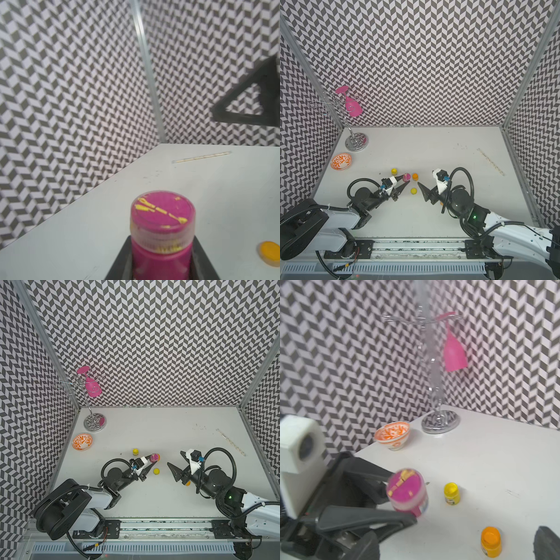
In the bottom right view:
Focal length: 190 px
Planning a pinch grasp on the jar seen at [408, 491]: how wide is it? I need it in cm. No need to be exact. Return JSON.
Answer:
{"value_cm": 4}
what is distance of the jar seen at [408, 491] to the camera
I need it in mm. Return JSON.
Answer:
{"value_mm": 162}
